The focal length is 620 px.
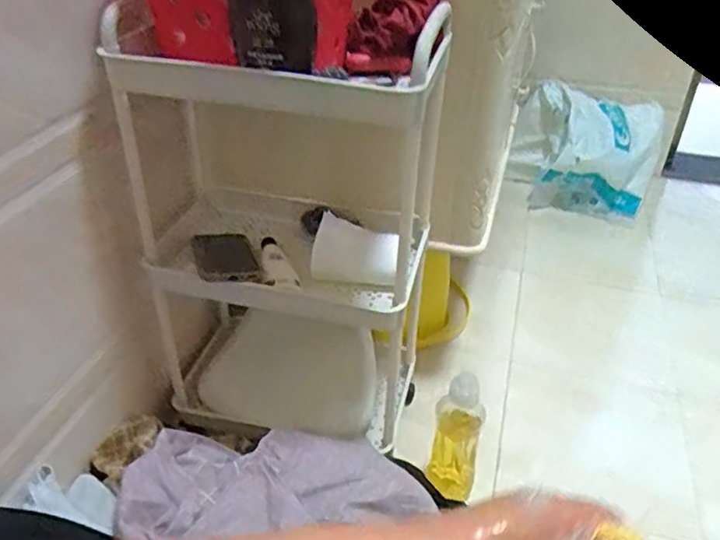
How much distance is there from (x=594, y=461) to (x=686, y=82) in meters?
1.253

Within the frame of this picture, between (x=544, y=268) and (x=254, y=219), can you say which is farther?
(x=544, y=268)

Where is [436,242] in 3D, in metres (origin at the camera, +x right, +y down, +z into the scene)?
(0.117, -0.042, 0.946)

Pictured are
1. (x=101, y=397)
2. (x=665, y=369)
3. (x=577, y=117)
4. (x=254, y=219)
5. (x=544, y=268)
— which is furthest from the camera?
(x=577, y=117)

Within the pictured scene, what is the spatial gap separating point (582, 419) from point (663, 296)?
16.73 inches

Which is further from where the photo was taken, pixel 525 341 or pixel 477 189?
pixel 525 341

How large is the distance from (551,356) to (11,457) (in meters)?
0.898

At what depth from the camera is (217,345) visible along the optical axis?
112.2cm

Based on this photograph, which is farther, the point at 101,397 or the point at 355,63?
the point at 101,397

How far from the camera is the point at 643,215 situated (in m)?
1.618

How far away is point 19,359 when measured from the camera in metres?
0.716

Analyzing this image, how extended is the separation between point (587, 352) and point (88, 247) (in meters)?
0.898

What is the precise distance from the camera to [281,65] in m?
0.620

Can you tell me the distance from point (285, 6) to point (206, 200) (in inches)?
17.83

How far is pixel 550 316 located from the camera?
4.145 ft

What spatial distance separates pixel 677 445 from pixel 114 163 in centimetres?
97.8

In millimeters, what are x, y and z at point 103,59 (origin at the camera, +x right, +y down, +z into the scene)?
(-274, -225, 662)

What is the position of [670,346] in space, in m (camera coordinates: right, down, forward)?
(0.605, 0.149, 1.204)

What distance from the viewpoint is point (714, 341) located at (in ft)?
4.043

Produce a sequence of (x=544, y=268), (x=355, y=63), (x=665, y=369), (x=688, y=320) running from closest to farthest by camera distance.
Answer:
(x=355, y=63), (x=665, y=369), (x=688, y=320), (x=544, y=268)

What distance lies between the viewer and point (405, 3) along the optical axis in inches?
27.54

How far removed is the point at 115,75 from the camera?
0.666m

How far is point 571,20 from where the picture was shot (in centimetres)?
167.6
